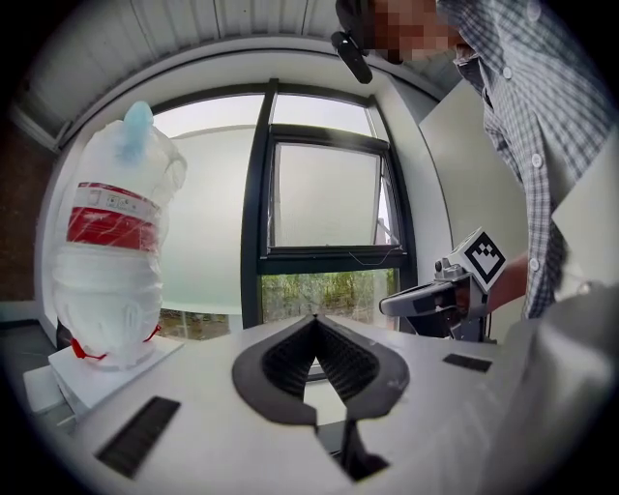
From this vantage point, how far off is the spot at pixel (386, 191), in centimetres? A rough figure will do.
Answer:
95
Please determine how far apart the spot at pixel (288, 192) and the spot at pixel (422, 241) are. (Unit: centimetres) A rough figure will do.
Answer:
86
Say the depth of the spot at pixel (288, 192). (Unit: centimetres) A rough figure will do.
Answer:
89
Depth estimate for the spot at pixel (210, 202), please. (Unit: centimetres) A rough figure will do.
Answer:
72
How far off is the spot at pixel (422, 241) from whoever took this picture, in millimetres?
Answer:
733
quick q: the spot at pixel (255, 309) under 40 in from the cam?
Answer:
yes
